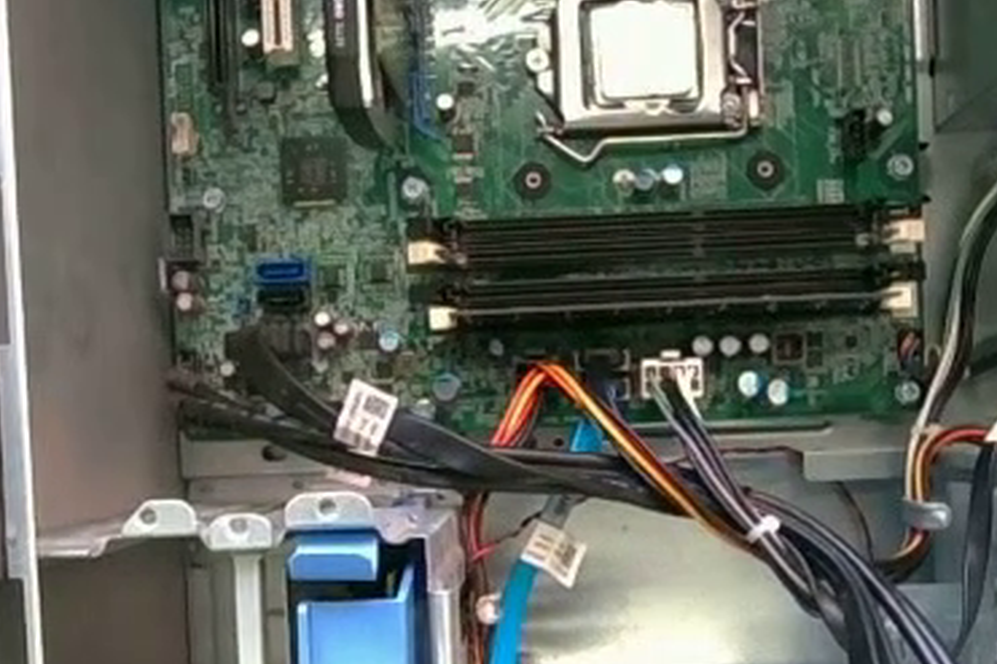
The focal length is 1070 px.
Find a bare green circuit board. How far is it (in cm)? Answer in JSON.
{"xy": [734, 76], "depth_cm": 34.0}
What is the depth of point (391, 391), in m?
0.350
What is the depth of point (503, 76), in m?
0.346
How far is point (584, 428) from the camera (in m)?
0.313
